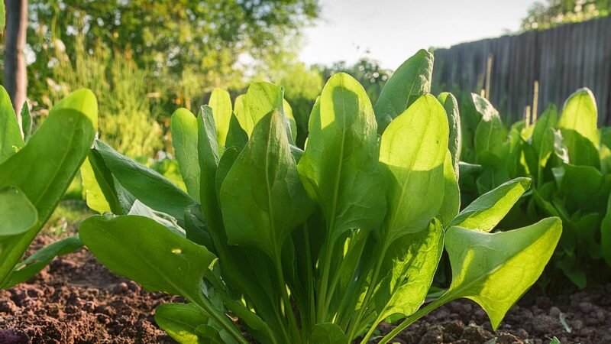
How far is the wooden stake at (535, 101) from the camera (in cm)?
307.4
